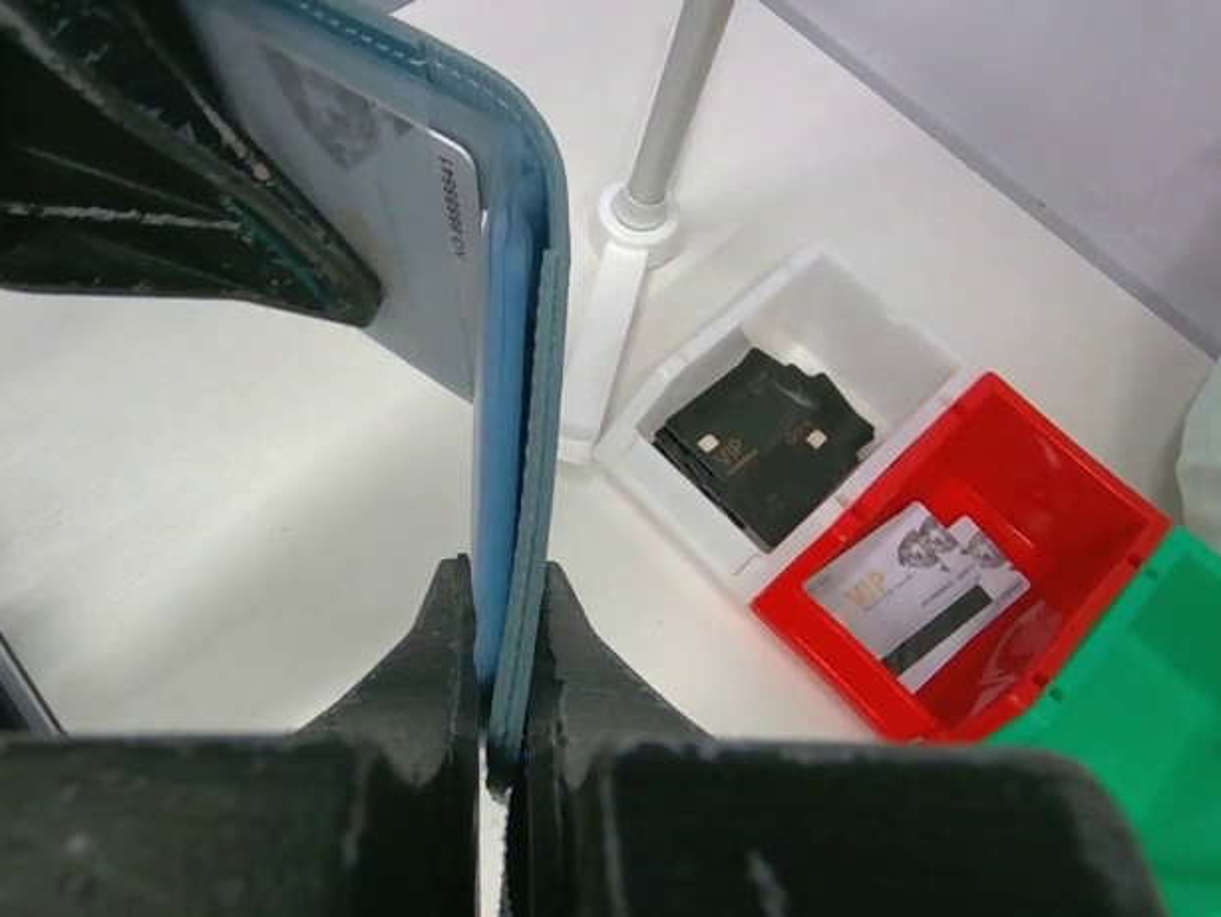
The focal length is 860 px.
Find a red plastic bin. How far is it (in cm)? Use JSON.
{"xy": [993, 468], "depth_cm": 49.4}
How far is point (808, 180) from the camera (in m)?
0.618
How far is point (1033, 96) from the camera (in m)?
0.589
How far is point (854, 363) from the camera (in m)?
0.530
